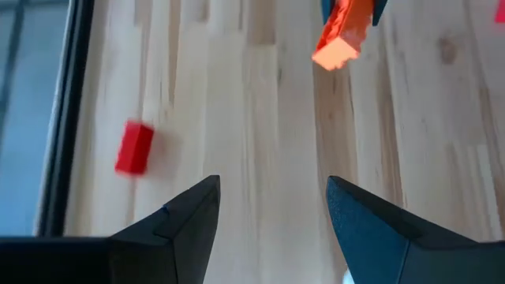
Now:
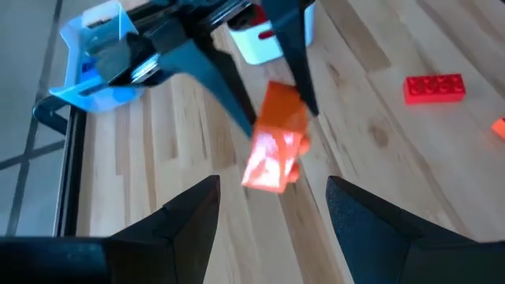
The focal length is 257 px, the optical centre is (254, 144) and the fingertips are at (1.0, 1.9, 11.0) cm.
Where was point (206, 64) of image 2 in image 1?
out of view
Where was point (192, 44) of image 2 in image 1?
out of view
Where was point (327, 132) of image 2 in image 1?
[389, 32]
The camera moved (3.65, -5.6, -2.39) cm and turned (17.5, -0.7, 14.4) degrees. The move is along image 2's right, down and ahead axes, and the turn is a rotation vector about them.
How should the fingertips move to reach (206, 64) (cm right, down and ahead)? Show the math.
Match in image 1: out of view, so can't triangulate
Estimated depth ~ 15.8 cm
Right of the camera = (x - centre x) * depth / focal length = (206 - 254) * 15.8 / 257 = -3.0 cm
Down from the camera = (y - centre y) * depth / focal length = (64 - 144) * 15.8 / 257 = -4.9 cm
Offset = (right, down, depth) - fingertips = (-3.0, -4.9, 15.8) - (1.0, 1.9, 11.0) = (-4.0, -6.8, 4.8) cm
Between the fingers? no
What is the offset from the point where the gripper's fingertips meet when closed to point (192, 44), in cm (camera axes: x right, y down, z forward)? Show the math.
Match in image 1: out of view, so can't triangulate
Estimated depth ~ 15.3 cm
Right of the camera = (x - centre x) * depth / focal length = (192 - 254) * 15.3 / 257 = -3.7 cm
Down from the camera = (y - centre y) * depth / focal length = (44 - 144) * 15.3 / 257 = -6.0 cm
Offset = (right, down, depth) - fingertips = (-3.7, -6.0, 15.3) - (1.0, 1.9, 11.0) = (-4.7, -7.9, 4.3) cm
Between the fingers? no
